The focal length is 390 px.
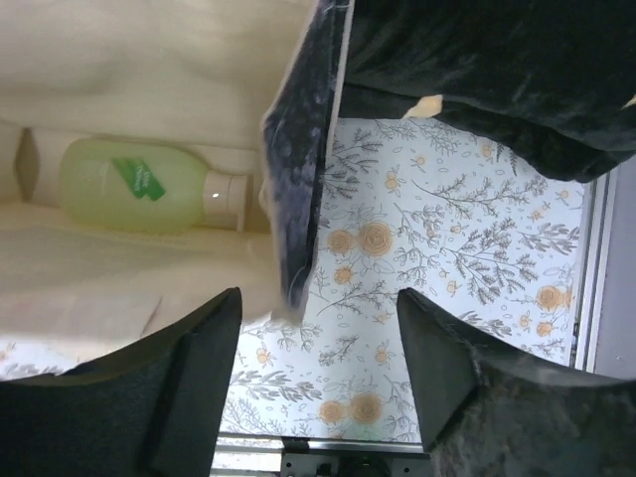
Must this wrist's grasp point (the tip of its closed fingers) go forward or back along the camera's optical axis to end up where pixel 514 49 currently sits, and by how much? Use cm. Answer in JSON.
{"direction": "forward", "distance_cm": 12.7}

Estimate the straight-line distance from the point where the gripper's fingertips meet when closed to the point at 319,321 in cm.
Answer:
31.1

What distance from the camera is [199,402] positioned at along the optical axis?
0.098m

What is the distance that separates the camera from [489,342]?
0.091 metres

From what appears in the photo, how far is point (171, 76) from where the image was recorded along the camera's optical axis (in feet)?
0.978

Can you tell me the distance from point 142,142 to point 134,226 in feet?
0.291

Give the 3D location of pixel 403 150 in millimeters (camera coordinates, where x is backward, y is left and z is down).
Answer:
(-442, -94, -105)

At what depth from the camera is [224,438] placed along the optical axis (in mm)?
458

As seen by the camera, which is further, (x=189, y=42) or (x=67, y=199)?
(x=67, y=199)

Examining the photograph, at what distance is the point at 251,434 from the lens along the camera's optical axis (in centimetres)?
45.9

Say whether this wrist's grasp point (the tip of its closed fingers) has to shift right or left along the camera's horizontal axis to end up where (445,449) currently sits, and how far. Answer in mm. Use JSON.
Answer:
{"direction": "right", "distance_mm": 31}

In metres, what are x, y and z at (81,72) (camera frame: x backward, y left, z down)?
(-0.287, 0.179, -0.128)

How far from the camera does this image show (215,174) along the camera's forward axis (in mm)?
386

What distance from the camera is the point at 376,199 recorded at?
1.458 ft

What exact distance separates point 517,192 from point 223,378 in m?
0.431

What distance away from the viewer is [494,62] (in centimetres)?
28.8

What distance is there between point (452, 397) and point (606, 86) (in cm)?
32.2

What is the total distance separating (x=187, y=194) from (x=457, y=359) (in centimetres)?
34.2

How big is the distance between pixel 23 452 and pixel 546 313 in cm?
52.1

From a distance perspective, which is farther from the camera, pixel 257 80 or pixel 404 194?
pixel 404 194

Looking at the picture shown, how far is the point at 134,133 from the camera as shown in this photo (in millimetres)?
386

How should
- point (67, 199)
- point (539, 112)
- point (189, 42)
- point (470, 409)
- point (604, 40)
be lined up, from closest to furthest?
point (470, 409), point (189, 42), point (604, 40), point (539, 112), point (67, 199)

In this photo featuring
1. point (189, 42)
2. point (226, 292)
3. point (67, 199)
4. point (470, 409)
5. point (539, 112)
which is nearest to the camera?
point (470, 409)

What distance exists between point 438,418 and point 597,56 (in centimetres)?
30.4

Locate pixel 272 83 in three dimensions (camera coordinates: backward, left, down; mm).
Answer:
(-285, 36, -117)

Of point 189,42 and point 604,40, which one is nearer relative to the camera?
point 189,42

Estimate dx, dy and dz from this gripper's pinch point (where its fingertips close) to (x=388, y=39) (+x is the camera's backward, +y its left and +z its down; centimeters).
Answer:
(-12.9, -4.9, -16.5)
